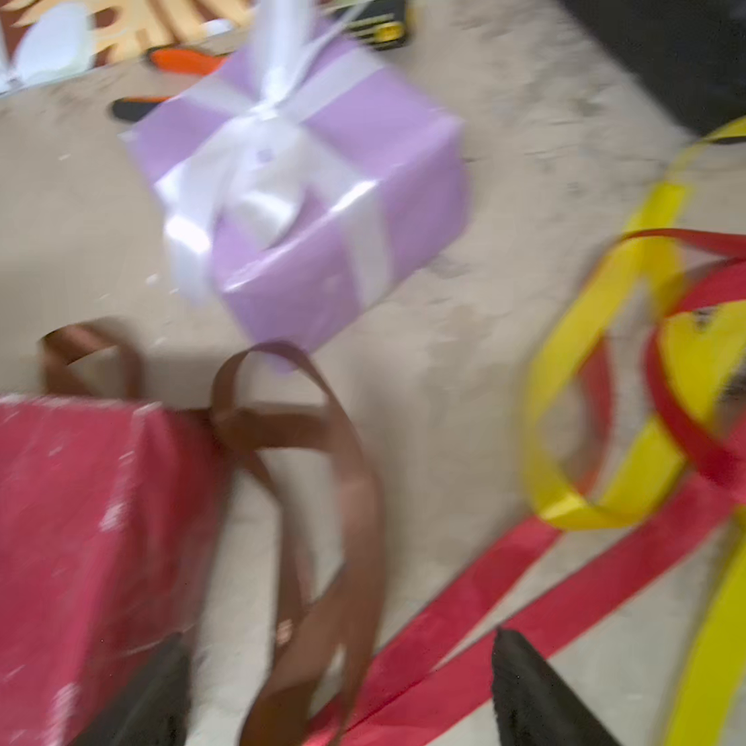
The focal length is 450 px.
In the end effector frame, the vertical misalignment between the approach axis and the lilac box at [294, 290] is 0.035 m up.
The side offset from the fingertips to the lilac box works out to 0.023 m to the left.
With respect to the gripper tips, the lateral displacement of the brown ribbon at [325, 626] is 0.007 m to the left.
